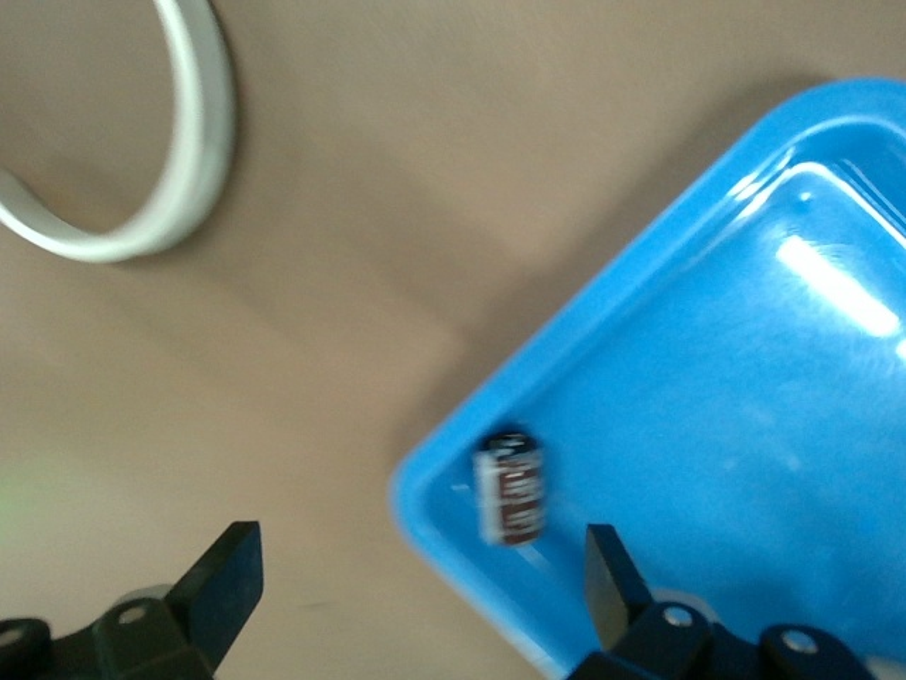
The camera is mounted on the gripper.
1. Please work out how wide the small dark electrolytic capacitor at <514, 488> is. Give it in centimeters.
3.1
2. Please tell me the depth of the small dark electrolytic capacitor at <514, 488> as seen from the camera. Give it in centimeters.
25.3
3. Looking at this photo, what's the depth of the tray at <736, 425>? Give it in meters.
0.239
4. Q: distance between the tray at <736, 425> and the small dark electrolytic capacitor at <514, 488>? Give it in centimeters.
10.2
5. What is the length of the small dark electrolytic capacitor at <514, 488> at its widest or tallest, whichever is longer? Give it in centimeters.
5.4
